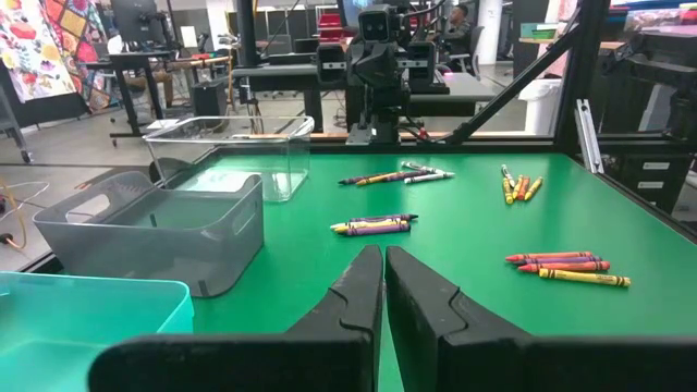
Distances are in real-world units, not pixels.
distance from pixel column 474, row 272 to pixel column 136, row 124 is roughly 185 inches
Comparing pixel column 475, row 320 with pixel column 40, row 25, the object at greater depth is pixel column 40, row 25.
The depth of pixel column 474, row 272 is 14 inches.
